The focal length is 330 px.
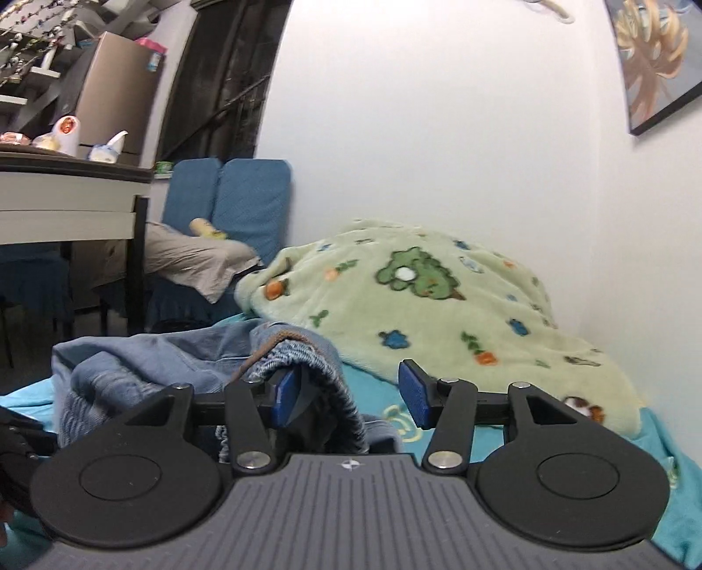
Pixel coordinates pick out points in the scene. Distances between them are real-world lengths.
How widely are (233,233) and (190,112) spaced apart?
36.94 inches

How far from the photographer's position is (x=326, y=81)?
3.949 feet

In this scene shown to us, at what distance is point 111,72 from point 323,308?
1826mm

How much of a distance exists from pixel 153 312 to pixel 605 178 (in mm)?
1722

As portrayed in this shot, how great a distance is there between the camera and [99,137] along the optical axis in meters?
1.241

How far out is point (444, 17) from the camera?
3.306 ft

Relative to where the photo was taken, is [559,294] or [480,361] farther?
[559,294]

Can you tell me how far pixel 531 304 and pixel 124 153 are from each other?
2.101 m

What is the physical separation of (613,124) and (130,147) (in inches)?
93.20

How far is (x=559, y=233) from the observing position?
40.34 inches

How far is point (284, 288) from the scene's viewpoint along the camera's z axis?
2.306 feet

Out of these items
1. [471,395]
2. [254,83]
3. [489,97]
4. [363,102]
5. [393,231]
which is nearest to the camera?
[471,395]

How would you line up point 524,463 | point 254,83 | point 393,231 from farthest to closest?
point 254,83 > point 393,231 > point 524,463

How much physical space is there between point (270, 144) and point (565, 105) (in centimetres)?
125.9

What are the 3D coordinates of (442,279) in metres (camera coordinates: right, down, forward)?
(0.193, -0.018, 0.692)

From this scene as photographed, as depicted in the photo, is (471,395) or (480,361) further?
(480,361)

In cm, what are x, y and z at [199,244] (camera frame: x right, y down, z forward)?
(-49.6, -14.0, 97.2)

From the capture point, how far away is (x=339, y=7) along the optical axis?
1127 millimetres

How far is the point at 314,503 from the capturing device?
0.152 ft

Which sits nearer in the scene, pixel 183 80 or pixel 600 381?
pixel 600 381

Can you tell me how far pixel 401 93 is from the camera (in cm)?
112.5

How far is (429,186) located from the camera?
3.759 feet

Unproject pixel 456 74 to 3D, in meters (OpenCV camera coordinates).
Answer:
(0.406, -0.839, 1.050)
